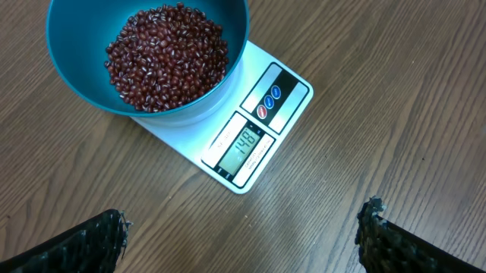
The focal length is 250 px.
Q1. I need to know whether the display at (240, 149) is less than 300 mm from the hand's fingertips.
A1. yep

Q2. I need to know whether the bowl at (86, 22) is less than 100 mm from the hand's fingertips.
A2. nope

Q3. I need to know whether the scale at (226, 135) is less than 260 mm from the hand's fingertips.
A3. yep

